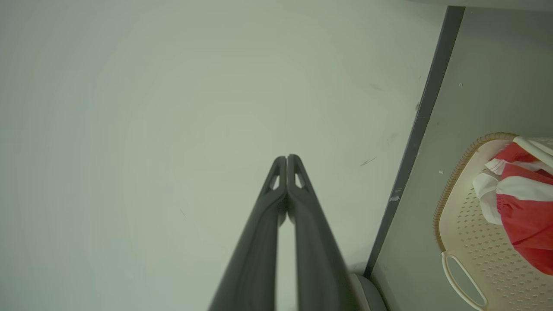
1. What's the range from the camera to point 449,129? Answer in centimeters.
about 54.9 centimeters
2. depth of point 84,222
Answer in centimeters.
about 69.3 centimeters
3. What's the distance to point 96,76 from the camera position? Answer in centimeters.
about 45.1 centimeters
